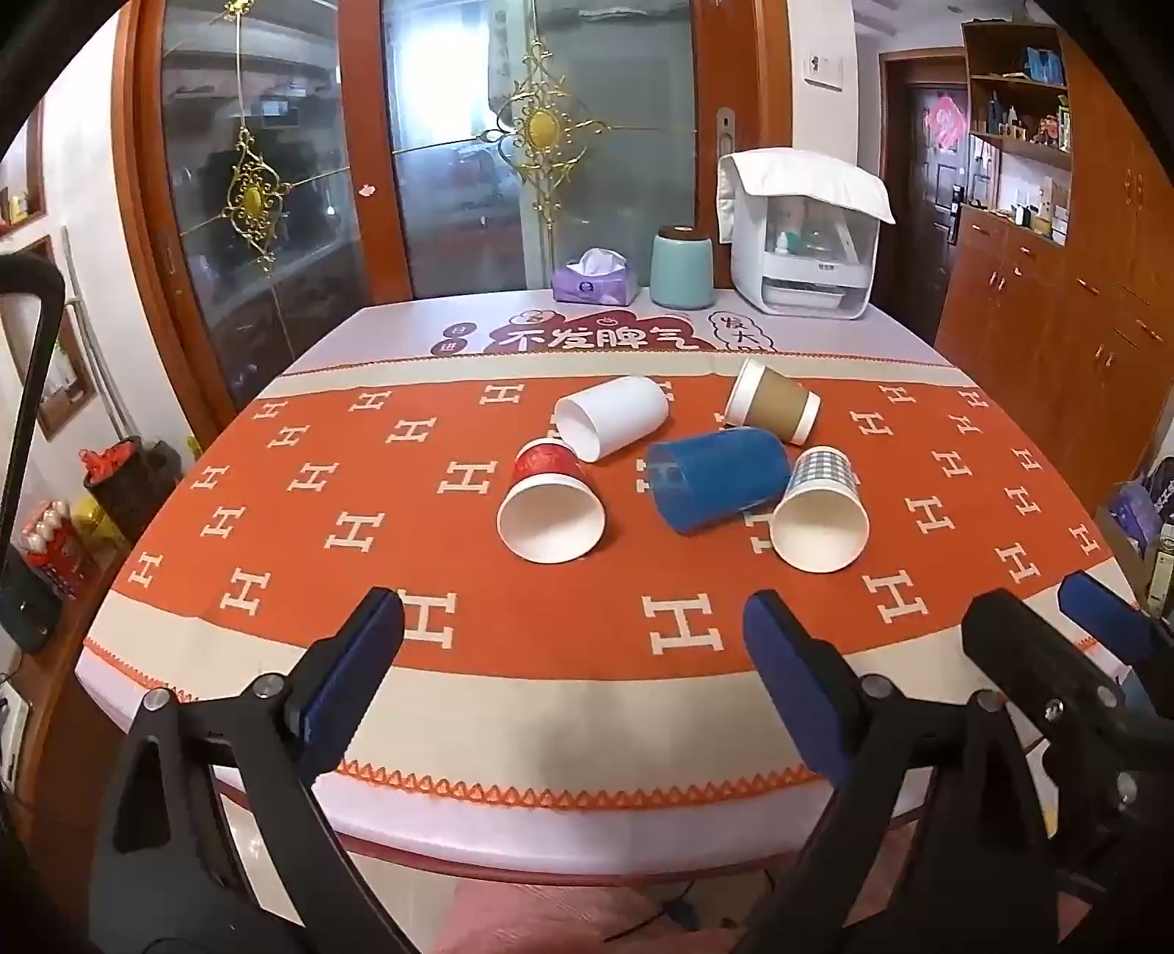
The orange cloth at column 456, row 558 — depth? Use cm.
33.3 centimetres
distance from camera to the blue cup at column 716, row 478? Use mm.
316 millimetres
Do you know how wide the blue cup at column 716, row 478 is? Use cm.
6.8 centimetres
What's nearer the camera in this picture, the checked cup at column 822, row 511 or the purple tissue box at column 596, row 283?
the checked cup
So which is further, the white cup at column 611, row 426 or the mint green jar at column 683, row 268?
the mint green jar
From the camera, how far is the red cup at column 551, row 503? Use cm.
30.9 centimetres
